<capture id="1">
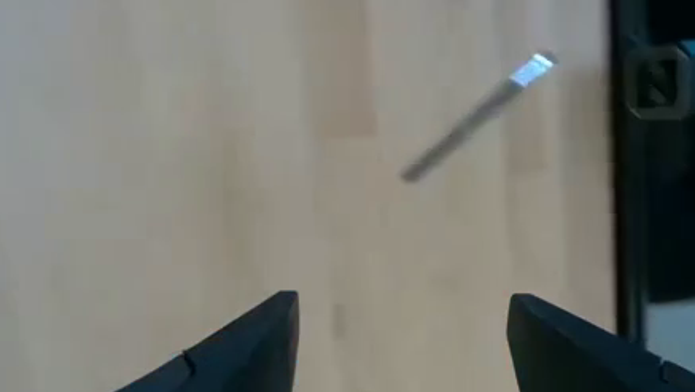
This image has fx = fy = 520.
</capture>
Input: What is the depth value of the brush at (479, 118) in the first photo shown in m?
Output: approx. 0.366 meters
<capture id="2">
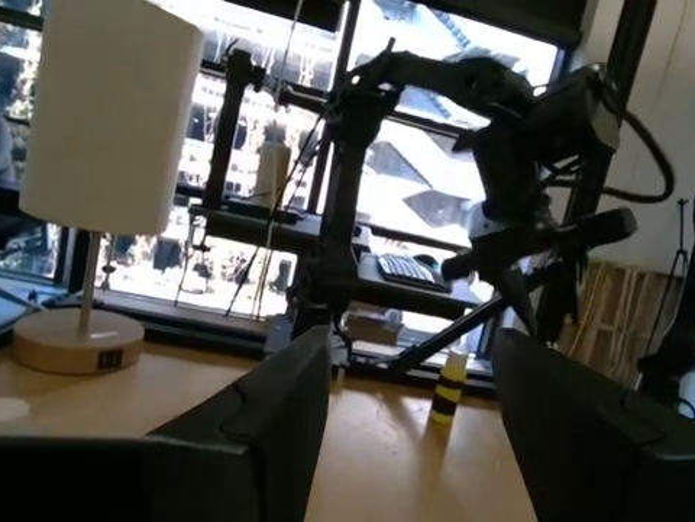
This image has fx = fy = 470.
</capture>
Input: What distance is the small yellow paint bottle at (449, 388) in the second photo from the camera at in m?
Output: approx. 0.610 meters
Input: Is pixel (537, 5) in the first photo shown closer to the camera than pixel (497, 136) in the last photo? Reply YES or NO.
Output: YES
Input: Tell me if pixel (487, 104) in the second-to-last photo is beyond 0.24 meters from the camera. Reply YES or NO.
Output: YES
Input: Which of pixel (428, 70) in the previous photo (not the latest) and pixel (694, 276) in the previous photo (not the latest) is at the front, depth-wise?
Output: pixel (428, 70) in the previous photo (not the latest)
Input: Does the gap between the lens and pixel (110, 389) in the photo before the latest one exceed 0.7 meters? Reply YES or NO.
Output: NO
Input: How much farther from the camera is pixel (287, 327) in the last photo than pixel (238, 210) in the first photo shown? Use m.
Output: 0.433 meters
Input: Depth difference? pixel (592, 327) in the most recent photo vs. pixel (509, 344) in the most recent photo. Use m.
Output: approx. 3.351 meters
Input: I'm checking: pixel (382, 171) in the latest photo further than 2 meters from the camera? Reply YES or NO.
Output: YES
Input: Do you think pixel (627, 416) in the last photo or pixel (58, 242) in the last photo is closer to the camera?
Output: pixel (627, 416) in the last photo
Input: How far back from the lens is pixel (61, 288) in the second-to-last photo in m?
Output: approx. 0.304 meters
